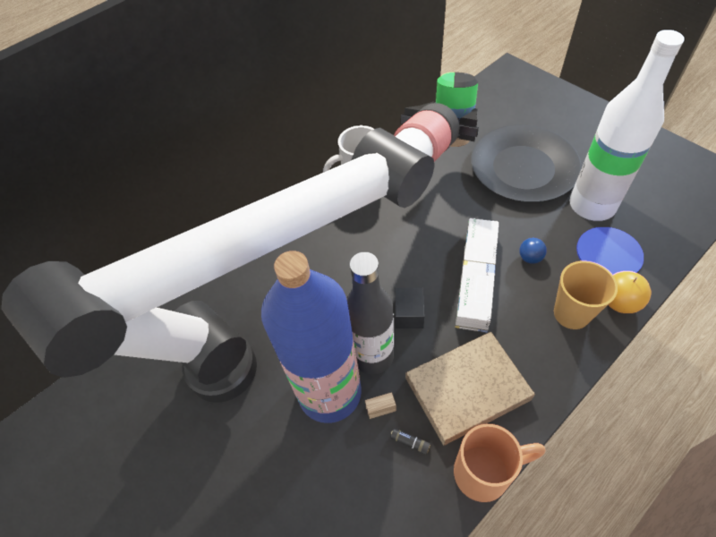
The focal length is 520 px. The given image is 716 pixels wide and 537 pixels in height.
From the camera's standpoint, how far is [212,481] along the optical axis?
0.668 metres

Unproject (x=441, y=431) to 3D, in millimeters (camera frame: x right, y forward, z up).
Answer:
(106, 660, -206)

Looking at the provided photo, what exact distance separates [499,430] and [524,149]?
1.824 ft

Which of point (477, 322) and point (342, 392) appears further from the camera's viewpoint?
point (477, 322)

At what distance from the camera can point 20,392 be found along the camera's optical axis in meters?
0.971

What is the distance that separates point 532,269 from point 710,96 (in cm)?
214.7

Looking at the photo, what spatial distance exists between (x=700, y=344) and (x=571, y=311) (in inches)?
50.84

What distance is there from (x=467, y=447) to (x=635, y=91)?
50.7 cm

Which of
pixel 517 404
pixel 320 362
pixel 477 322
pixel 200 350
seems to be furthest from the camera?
pixel 477 322

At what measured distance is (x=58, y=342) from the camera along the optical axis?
443mm

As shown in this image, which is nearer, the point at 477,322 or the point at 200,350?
the point at 200,350

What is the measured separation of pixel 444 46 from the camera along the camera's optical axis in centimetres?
267.3

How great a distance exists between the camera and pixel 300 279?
1.523ft

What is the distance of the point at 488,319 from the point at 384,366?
159 millimetres

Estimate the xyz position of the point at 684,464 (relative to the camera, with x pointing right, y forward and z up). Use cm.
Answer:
(89.9, 144.4, -54.2)

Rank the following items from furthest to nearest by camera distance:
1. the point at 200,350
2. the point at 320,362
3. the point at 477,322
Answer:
the point at 477,322
the point at 200,350
the point at 320,362

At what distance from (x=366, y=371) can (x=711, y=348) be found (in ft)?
4.835

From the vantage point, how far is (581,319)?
2.359 feet

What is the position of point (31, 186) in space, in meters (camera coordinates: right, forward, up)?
(-0.472, 0.758, 0.119)

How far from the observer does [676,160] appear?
0.919 m

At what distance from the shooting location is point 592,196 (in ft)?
2.694

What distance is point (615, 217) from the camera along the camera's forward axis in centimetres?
85.8
